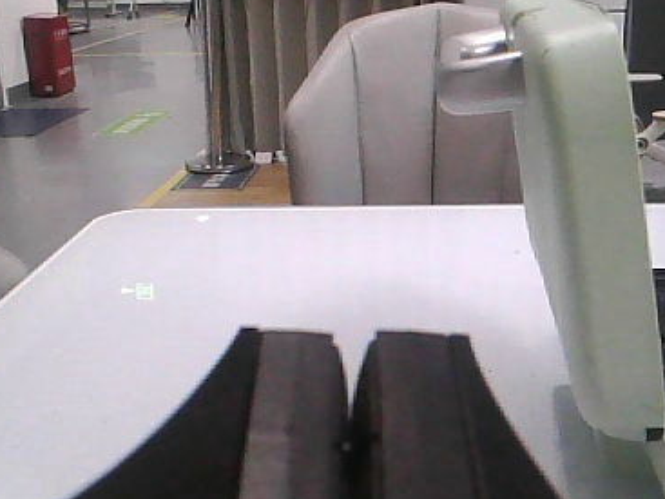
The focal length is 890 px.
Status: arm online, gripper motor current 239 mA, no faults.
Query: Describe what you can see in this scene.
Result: A dark two-fingered gripper reaches over a glossy white tabletop, with a pale green and white piece of equipment standing on the right. Behind the table are a beige padded chair and a pleated beige curtain or screen. Further back on the left is a grey floor with coloured markings and a red box by the wall.
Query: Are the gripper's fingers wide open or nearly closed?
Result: Nearly closed
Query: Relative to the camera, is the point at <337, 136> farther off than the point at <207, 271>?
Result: yes
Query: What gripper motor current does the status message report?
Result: The reported gripper motor current is 239 mA.
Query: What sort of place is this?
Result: It looks like an indoor workspace with a grey floor and a white table.
